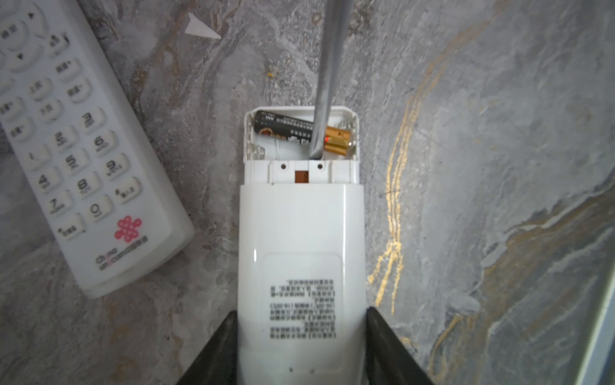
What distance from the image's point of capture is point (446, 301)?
106 millimetres

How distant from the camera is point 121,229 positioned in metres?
0.089

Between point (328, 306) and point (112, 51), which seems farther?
point (112, 51)

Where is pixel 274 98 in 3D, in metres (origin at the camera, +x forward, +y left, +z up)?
(0.108, 0.013, 0.047)

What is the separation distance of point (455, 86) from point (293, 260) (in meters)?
0.109

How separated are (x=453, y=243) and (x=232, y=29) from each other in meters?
0.148

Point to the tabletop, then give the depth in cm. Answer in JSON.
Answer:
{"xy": [482, 133], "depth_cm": 10.4}

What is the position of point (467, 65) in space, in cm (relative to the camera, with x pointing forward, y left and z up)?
(10.4, -8.1, 6.0)

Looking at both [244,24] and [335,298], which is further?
[244,24]

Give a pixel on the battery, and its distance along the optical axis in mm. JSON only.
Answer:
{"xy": [285, 130], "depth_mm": 94}

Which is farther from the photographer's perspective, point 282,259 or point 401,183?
point 401,183

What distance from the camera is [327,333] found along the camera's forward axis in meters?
0.082

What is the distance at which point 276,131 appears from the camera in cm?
9.4

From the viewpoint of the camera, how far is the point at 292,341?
3.21 inches

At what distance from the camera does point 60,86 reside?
0.301ft

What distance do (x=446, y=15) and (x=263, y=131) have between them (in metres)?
0.104

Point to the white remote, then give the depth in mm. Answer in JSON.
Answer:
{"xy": [300, 233], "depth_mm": 83}

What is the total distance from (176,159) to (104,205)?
0.035 metres

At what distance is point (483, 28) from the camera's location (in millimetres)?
104

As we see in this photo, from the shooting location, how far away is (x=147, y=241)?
0.088 m
